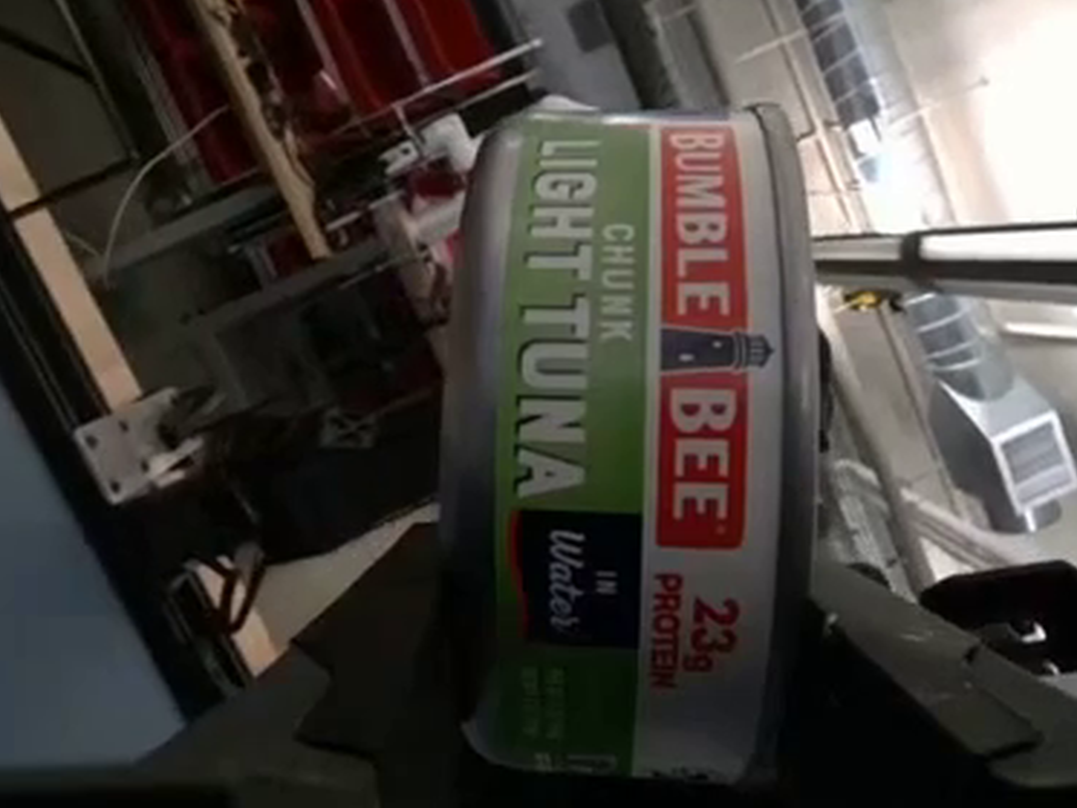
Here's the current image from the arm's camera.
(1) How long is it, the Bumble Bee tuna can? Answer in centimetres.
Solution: Somewhere around 6.9 cm.
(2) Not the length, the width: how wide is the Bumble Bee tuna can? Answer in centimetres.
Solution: Probably around 3.4 cm.
